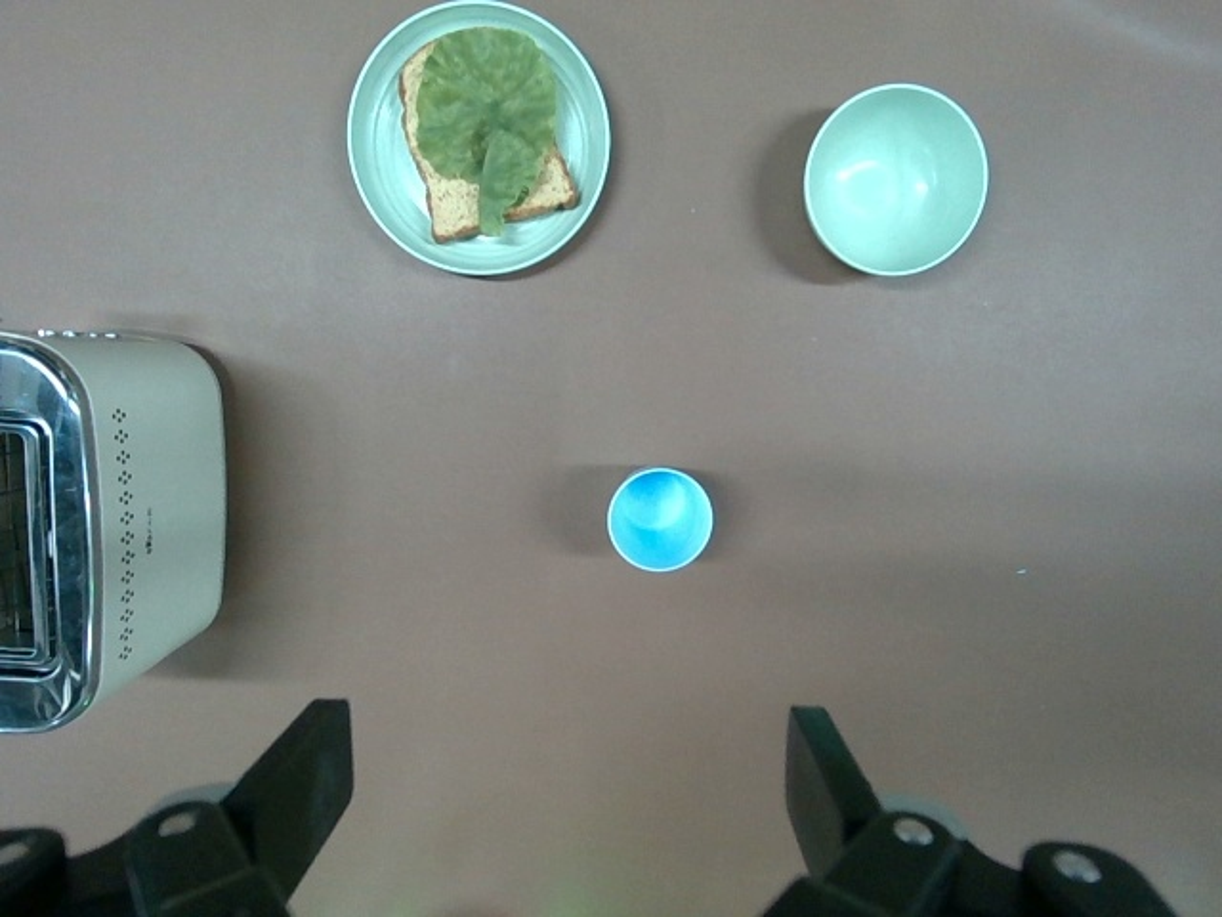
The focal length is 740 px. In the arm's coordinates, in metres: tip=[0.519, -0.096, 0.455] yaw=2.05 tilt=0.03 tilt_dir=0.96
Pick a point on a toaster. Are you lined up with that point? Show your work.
Toaster: at (111, 421)
Going straight down, the gripper lands at: (598, 478)
Error right in the image ≈ -0.301 m
Error up in the image ≈ 0.062 m
Image right, in the arm's axes = (cos(yaw), sin(yaw)) = (cos(2.05), sin(2.05)) = (-0.461, 0.887)
Image up, in the arm's axes = (-sin(yaw), cos(yaw)) = (-0.887, -0.461)
Move = error right × image right + error up × image up = -0.301 × (-0.461, 0.887) + 0.062 × (-0.887, -0.461) = (0.084, -0.296) m
Target = tip + move = (0.519, -0.096) + (0.084, -0.296) = (0.603, -0.392) m
Distance to move = √(0.084² + (-0.296)²) = 0.308 m
Lined up (within 0.02 m)? 0.308 ≥ 0.02, so no
